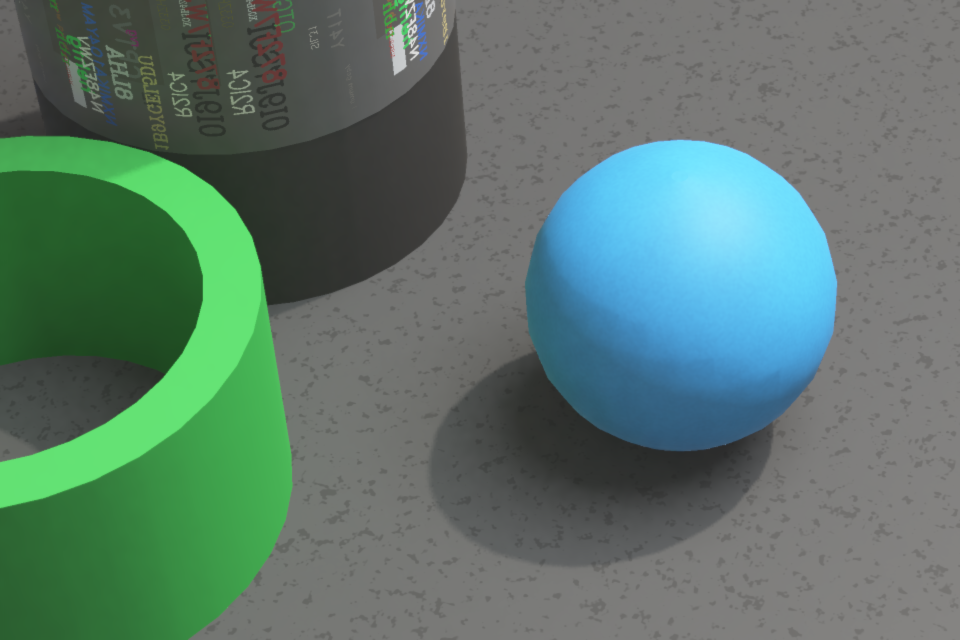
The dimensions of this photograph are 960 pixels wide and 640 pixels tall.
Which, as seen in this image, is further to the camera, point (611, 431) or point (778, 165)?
point (778, 165)

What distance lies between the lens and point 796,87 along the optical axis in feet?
1.721

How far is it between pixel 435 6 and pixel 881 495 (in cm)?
12.8

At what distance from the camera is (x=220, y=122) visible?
0.450 metres

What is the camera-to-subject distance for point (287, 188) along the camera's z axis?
46.3 cm

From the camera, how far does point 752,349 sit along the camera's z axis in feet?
1.348

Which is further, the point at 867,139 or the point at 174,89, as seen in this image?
the point at 867,139

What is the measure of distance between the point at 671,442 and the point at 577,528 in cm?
2.4

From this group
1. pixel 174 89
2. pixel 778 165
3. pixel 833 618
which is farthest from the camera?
pixel 778 165

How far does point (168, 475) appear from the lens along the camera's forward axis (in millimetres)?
394

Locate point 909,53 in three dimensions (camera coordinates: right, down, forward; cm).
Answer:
(9.6, -6.0, 53.1)

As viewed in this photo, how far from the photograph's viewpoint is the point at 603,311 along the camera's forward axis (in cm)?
41.2

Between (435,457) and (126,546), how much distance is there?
0.242 feet

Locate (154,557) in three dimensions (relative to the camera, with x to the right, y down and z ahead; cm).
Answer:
(-5.5, 4.0, 40.2)

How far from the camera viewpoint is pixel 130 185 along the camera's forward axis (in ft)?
1.435

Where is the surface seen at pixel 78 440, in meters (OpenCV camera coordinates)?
(-0.066, 0.020, 0.390)

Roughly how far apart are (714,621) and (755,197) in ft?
0.245

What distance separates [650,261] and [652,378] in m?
0.021

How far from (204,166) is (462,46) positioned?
0.340 ft

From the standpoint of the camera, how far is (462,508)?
43.9cm

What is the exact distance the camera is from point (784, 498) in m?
0.436

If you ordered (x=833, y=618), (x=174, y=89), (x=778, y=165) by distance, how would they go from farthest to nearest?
(x=778, y=165), (x=174, y=89), (x=833, y=618)

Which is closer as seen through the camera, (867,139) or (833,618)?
(833,618)
